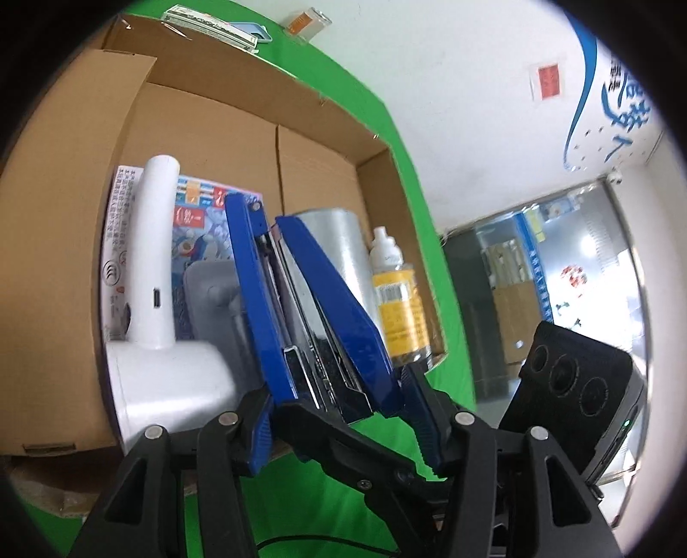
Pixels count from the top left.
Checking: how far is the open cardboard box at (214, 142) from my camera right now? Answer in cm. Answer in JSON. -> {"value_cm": 21.0}
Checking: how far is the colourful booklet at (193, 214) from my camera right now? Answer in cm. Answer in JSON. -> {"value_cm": 15.4}
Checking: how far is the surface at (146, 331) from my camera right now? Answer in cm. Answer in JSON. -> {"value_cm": 8.2}
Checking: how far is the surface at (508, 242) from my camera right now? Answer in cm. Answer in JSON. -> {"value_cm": 214.9}
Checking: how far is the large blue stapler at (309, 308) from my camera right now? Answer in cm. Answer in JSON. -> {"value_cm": 12.2}
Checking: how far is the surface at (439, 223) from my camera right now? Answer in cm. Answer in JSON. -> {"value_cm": 230.7}
